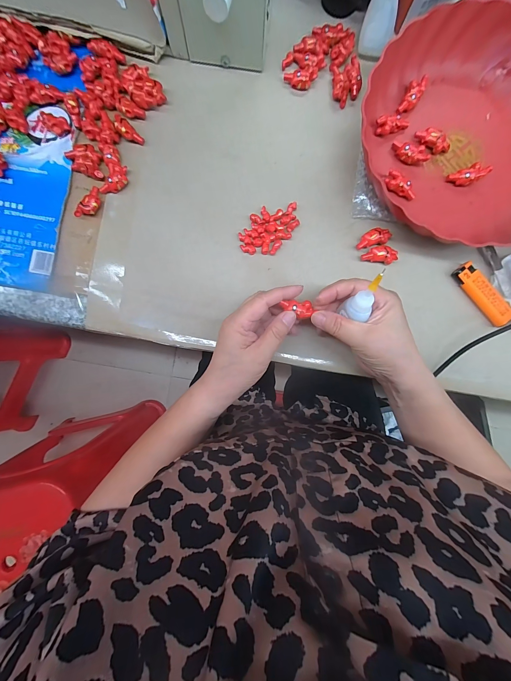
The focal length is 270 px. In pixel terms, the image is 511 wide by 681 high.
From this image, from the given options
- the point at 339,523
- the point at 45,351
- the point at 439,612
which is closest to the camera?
the point at 439,612

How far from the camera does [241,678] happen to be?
11.1 centimetres

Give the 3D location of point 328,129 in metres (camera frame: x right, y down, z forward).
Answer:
(0.088, -0.255, 0.326)

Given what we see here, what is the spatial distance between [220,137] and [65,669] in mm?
427

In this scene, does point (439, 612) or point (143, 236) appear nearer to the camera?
point (439, 612)

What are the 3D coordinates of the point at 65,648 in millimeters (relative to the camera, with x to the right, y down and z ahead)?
(-79, 129, 113)

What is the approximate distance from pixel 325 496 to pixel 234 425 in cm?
25.1

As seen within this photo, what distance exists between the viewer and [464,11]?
0.919ft

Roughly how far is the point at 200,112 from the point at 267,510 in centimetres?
40.8

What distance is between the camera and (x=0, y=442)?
43.97 inches

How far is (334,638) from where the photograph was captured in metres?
0.12

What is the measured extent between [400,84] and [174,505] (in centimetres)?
48.0

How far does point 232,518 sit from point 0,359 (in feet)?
3.21

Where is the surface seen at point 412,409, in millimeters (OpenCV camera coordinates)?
(160, 71, 275)

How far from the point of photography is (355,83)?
12.60 inches

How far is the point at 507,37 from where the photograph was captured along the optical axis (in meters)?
0.29

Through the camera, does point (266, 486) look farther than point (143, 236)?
No

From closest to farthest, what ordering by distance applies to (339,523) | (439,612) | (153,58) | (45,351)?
(439,612), (339,523), (153,58), (45,351)

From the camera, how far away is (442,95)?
0.33 m

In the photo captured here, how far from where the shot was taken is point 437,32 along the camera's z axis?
0.29 metres

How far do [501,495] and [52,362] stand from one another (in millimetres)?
1237

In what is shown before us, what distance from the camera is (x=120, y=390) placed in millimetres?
1059

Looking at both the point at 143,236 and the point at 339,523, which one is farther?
the point at 143,236
